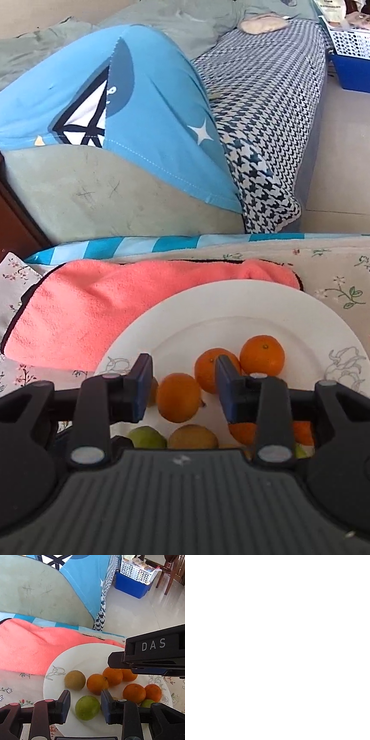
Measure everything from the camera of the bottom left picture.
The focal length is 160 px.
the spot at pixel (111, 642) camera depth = 319 mm
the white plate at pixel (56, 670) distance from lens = 236 mm
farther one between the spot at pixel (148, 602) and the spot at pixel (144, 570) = The spot at pixel (148, 602)
